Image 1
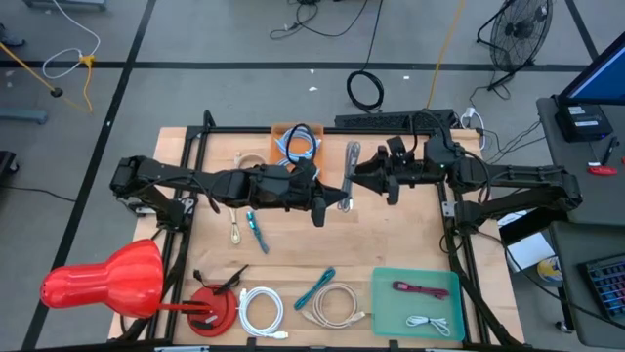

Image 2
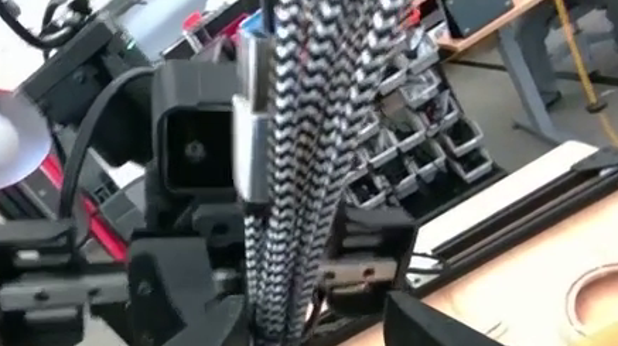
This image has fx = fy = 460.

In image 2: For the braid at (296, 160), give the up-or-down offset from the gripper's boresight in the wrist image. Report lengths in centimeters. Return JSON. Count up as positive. {"up_cm": 3.9}
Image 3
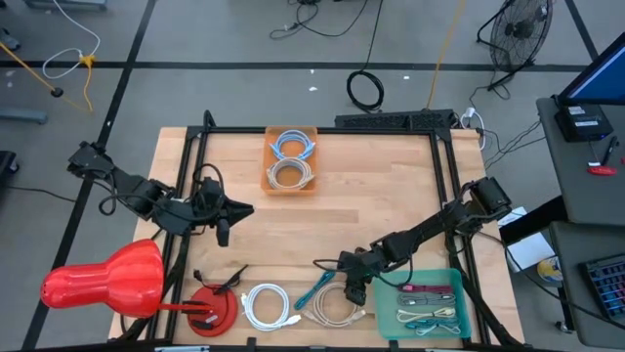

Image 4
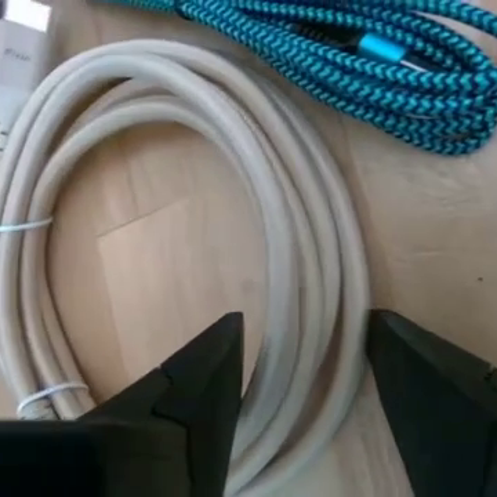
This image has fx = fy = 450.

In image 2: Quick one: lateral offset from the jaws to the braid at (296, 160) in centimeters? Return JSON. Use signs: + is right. {"right_cm": -0.6}
